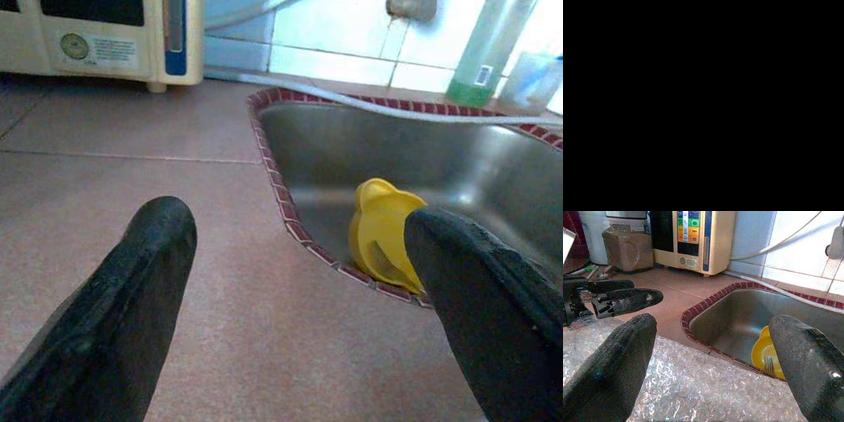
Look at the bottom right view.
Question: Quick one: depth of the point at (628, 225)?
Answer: about 18.7 in

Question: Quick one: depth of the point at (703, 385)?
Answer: about 5.9 in

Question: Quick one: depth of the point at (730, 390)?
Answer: about 5.7 in

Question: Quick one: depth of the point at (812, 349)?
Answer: about 2.6 in

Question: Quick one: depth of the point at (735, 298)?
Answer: about 20.0 in

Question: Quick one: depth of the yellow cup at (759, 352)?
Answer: about 17.1 in

